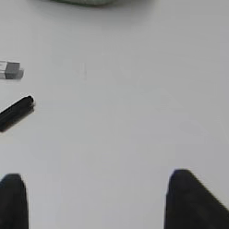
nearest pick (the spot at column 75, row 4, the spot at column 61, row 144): spot at column 61, row 144
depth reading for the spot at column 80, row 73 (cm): 44.9
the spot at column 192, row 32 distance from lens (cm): 48.6
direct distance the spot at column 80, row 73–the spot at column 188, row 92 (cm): 10.7
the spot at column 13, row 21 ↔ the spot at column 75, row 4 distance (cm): 7.3
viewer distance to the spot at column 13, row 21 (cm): 49.5
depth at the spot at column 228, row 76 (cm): 44.8
